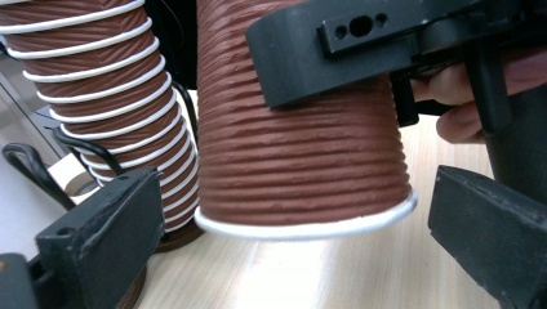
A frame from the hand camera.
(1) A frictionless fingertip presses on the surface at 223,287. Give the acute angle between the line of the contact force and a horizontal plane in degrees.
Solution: 90
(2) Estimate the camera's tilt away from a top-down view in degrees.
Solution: 51
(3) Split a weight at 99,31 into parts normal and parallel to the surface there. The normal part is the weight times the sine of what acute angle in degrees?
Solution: 6
